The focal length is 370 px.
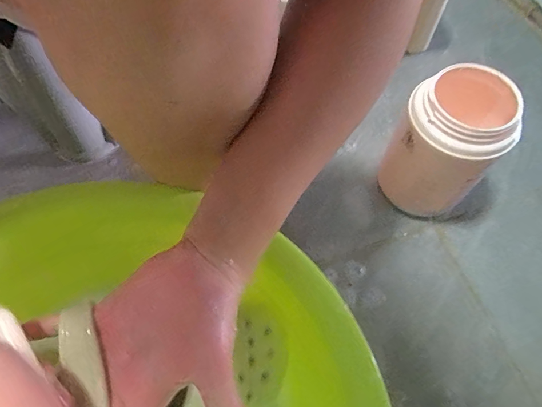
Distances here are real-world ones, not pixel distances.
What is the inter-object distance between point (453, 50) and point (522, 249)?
15.89 inches

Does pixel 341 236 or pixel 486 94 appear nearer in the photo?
pixel 486 94

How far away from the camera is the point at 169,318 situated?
0.230m

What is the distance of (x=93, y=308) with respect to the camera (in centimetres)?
24.2

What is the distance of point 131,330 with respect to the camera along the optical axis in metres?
0.235

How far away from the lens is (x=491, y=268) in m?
0.502

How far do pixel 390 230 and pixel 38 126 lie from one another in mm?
548

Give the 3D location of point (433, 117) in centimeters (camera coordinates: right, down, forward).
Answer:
(17.8, -9.4, 40.2)

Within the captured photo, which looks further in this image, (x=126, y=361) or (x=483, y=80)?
(x=483, y=80)

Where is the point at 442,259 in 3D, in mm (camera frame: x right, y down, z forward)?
(238, 78, 511)

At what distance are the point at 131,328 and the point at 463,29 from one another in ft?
2.488

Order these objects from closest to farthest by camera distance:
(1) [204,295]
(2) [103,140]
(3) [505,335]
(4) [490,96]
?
(1) [204,295] < (4) [490,96] < (3) [505,335] < (2) [103,140]

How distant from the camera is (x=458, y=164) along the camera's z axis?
0.394 metres

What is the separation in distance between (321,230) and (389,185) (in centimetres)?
11.6

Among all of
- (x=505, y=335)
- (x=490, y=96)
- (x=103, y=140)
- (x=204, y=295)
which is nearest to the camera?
(x=204, y=295)

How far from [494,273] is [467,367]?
0.135m

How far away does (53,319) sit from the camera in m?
0.241

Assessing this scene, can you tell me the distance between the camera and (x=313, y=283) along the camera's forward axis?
0.318 metres

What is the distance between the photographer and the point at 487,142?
38.2cm

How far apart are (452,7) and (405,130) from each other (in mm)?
423

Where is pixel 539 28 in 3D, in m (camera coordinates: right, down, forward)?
(0.496, -0.323, 0.676)

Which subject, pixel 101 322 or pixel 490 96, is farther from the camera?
pixel 490 96

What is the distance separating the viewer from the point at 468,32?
2.251 ft
